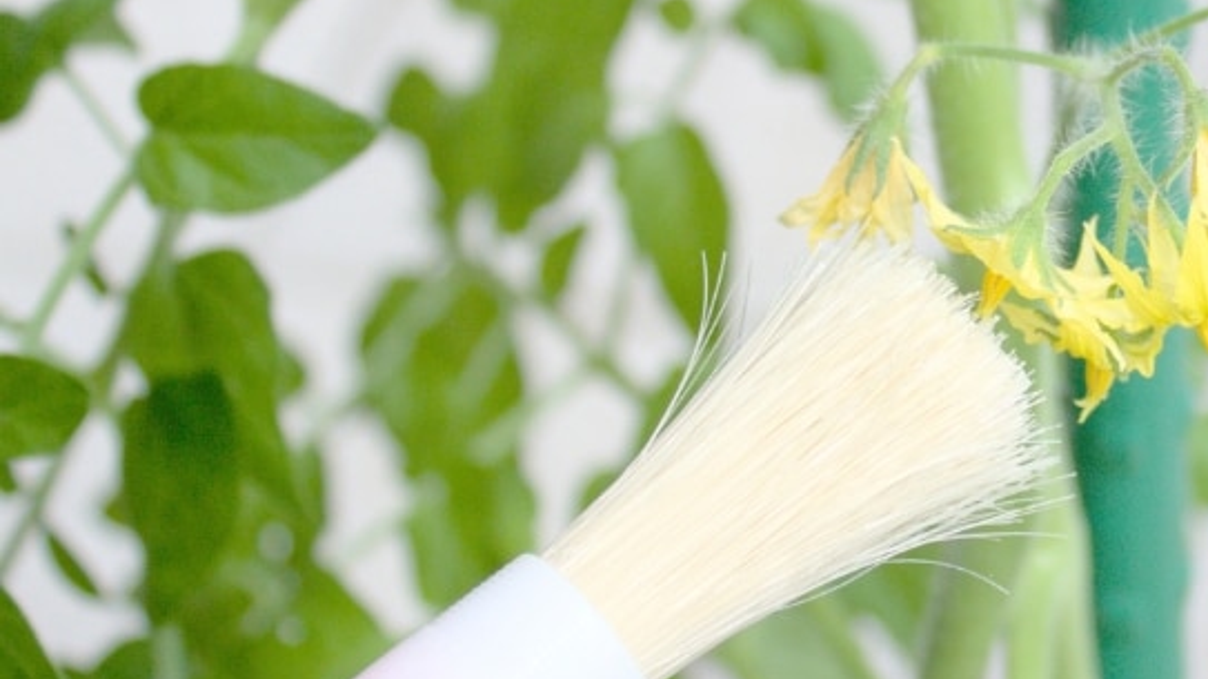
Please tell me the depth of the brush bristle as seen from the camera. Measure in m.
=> Approx. 0.311 m.
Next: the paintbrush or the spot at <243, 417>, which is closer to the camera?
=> The paintbrush.
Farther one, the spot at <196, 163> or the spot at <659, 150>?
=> The spot at <659, 150>.
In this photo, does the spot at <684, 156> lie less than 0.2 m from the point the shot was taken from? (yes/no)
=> No.
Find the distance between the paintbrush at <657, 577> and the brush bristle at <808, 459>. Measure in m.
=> Approx. 0.021 m.
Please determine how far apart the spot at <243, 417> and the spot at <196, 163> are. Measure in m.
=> Approx. 0.037 m.
